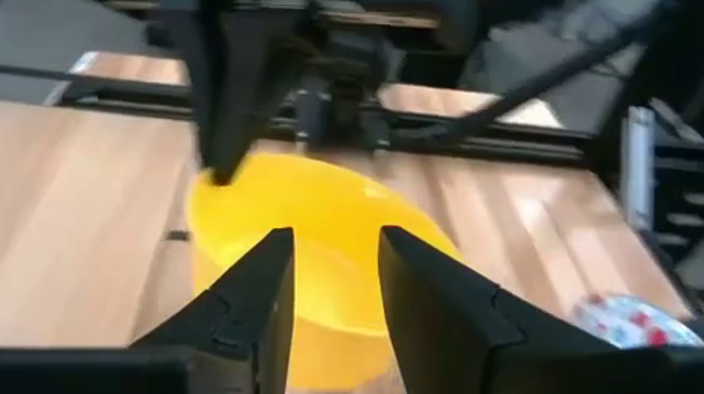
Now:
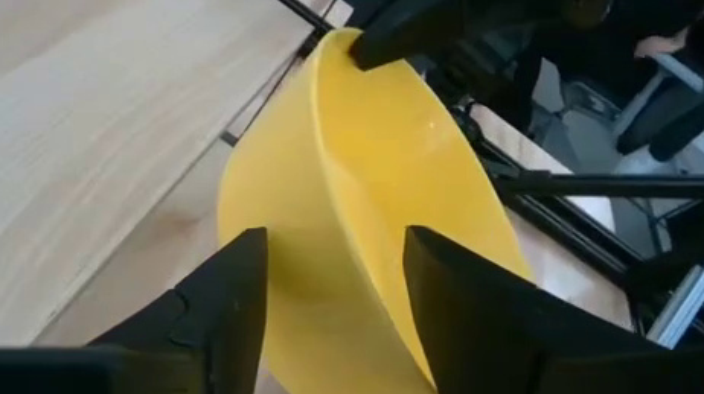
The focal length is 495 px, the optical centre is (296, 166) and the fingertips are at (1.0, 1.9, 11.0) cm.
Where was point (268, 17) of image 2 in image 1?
[160, 133]
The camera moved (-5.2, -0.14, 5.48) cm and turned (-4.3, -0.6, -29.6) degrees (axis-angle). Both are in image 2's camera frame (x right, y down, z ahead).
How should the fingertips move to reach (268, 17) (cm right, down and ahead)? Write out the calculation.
In image 1: (160, 133)
Lens distortion: small
Without the rotation = (160, 133) rotated by (4.3, 0.6, 29.6) degrees = (207, 35)
Parallax in x = 207 - 268 = -61 px
Pixels from centre = 207 - 296 = -89 px
Depth = (focal length * move right - pixels from centre * move ahead) / parallax = (495 * (-5.2) - (-89) * 5.48) / (-61) = (-2574 - (-487.72)) / (-61) = -2086.28 / (-61) = 34.2 cm
Right of the camera = (x - centre x) * depth / focal length = (268 - 296) * 34.2 / 495 = -1.9 cm
Down from the camera = (y - centre y) * depth / focal length = (17 - 166) * 34.2 / 495 = -10.3 cm
From the fingertips = (right, down, depth) - fingertips = (-1.9, -10.3, 34.2) - (1.0, 1.9, 11.0) = (-2.9, -12.2, 23.2) cm
Between the fingers? no
